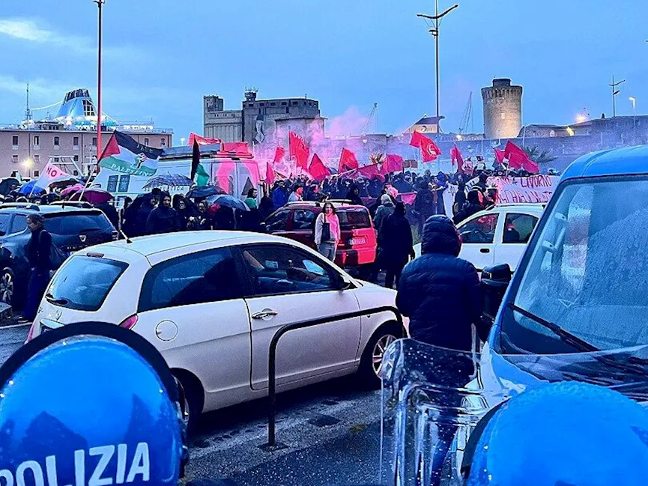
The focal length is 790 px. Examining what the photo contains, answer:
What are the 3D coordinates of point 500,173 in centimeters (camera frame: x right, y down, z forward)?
(684, -270, 3031)

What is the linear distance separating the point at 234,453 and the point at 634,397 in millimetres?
4736

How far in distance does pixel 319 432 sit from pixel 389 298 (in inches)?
74.6

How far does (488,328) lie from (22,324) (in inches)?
347

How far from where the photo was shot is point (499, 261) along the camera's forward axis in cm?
1269

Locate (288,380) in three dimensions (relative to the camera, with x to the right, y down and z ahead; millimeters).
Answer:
(-317, 1239, 7126)

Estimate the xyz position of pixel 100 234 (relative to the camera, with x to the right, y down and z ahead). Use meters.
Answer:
(-3.80, -0.14, 13.44)

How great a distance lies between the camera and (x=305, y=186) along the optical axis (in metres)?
33.0

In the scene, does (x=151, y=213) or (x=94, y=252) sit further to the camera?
(x=151, y=213)

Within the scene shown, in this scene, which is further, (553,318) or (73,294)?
(73,294)

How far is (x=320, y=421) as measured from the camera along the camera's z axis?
22.8 feet

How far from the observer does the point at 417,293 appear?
561 cm

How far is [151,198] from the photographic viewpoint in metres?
18.1

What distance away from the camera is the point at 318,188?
101 feet

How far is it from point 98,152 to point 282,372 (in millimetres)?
34742

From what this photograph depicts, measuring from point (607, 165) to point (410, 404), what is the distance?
1830 mm

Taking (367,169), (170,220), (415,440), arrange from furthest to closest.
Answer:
(367,169), (170,220), (415,440)

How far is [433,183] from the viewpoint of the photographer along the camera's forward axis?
28606mm

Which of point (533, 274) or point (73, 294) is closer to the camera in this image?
point (533, 274)

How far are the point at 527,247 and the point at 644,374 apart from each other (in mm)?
1566

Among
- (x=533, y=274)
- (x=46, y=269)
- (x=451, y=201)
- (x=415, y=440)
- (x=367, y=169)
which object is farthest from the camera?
(x=367, y=169)

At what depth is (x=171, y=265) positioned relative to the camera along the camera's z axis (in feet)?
21.7

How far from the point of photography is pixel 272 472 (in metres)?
5.72
